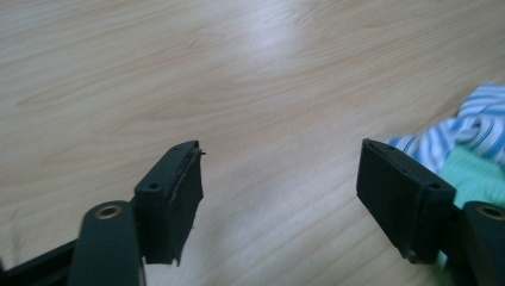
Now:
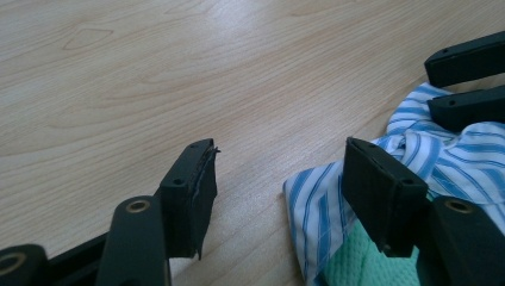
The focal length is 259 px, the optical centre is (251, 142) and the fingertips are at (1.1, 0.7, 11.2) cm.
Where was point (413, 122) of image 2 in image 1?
[485, 106]
